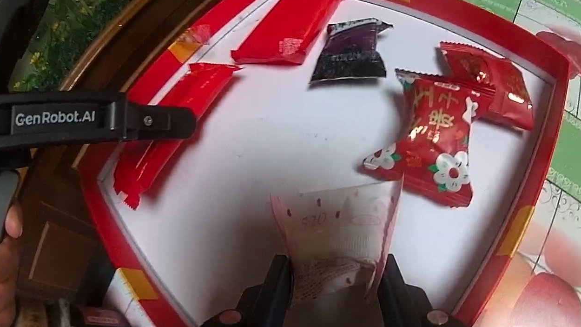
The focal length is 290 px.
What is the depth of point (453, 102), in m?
0.114
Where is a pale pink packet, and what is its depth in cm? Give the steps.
Location: (337, 233)
Opposite edges: (336, 189), (347, 286)
Apparent span = √((347 − 336)² + (286 − 189)²) = 98 px
Actual span ≈ 4.0 cm
Distance from the camera = focal length × actual span ÷ apparent span = 290 × 4.0 ÷ 98 = 11.8 cm
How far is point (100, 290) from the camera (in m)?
0.163
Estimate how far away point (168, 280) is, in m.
0.145
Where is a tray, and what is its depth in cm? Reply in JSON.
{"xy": [201, 239], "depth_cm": 14.9}
